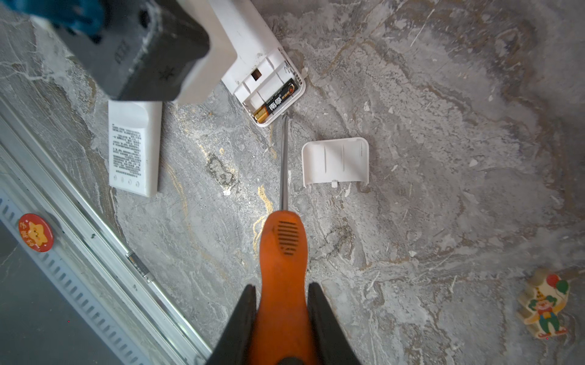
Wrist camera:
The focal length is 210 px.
How far into the scene is pixel <511, 258>, counting from the camera? Reply in plain English.
I'd say 17.3 cm.
Give an estimate of the distance between pixel <511, 258> and pixel <55, 140>. Reply in plain English.
The distance is about 47.0 cm.
What distance is pixel <55, 140> from the camera at? Reply in plain English.
Depth: 23.4 cm.
From the camera's point of view, is pixel <100, 177> or pixel <92, 329> farther away? Reply in plain English.
It would be pixel <92, 329>.
Compute the depth of pixel <134, 326> in camera coordinates. Reply in plain English.
Maybe 26.7 cm.
Depth to pixel <515, 81>, please. Reply in plain English.
Looks like 15.0 cm.
depth from camera for pixel <444, 12>
Reply in plain English.
That's 15.0 cm.
Any idea how far pixel <100, 177> is from pixel <92, 329>? Reply in plain English.
That's roughly 21.1 cm.
